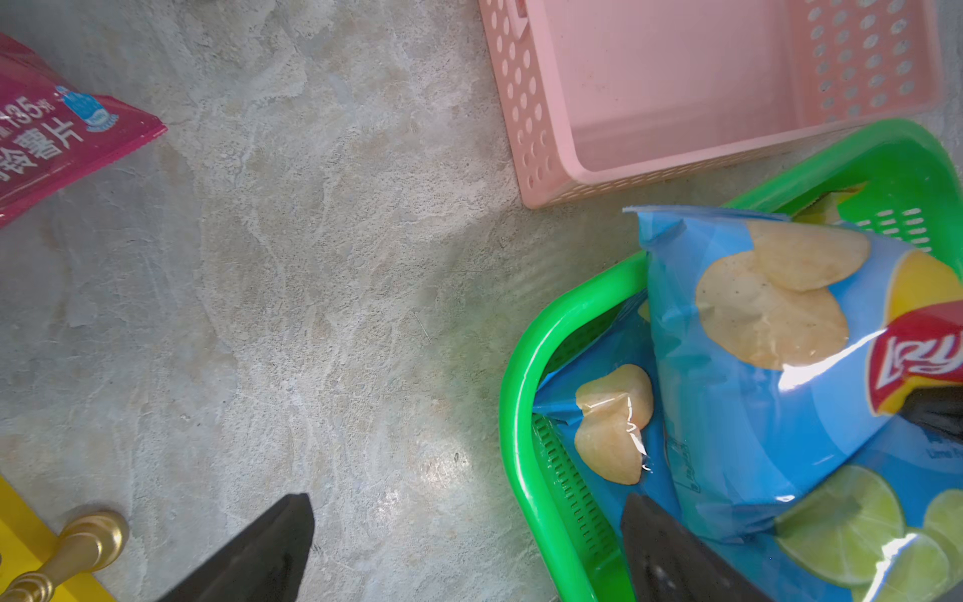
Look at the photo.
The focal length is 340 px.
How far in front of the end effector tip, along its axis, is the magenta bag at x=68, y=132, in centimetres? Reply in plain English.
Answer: Along the tool axis, the magenta bag sits beyond the tool tip by 11.3 centimetres.
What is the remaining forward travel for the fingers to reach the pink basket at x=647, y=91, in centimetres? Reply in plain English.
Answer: The forward offset of the pink basket from the gripper's fingertips along the tool axis is 26.5 centimetres.
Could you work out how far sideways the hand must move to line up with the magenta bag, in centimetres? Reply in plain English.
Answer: To line the gripper up with the magenta bag, it needs to move 18.6 centimetres to the left.
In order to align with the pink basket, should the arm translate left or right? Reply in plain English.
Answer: Relative to the gripper, the pink basket is on the right.
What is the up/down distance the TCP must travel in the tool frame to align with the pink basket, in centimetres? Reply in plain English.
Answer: The TCP, moving up or down in the tool frame to center on the pink basket, needs to go 11.5 centimetres up.
